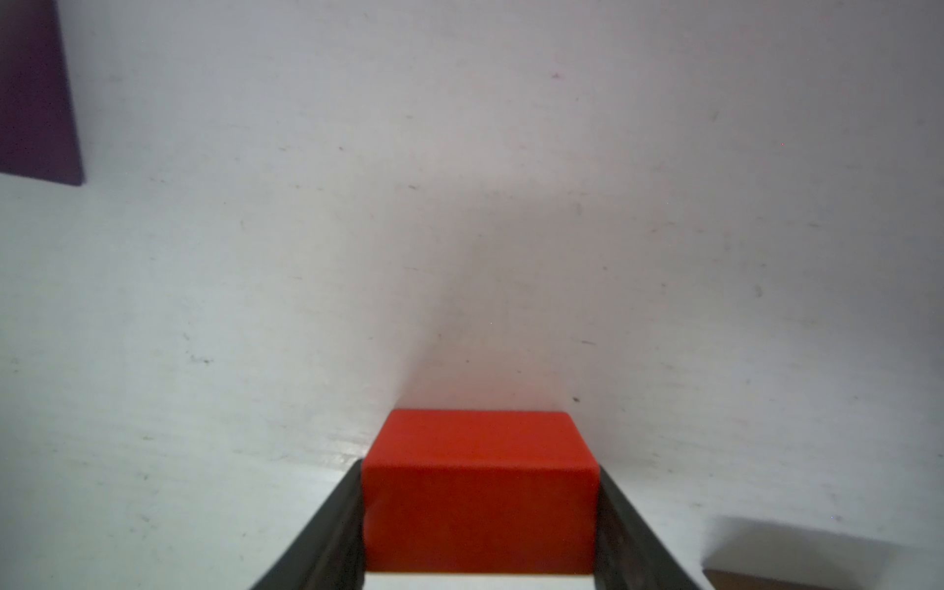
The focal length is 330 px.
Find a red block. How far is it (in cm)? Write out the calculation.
Location: (480, 484)
Edge pixels: (363, 490), (597, 494)
Apparent size = sqrt((597 - 363)**2 + (494 - 490)**2) = 234 px
Real size ~ 5.7 cm
Distance from the camera = focal length * real size / apparent size = 330 * 5.7 / 234 = 8.0 cm
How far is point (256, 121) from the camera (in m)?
0.099
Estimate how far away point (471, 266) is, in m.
0.106
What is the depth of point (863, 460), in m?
0.114
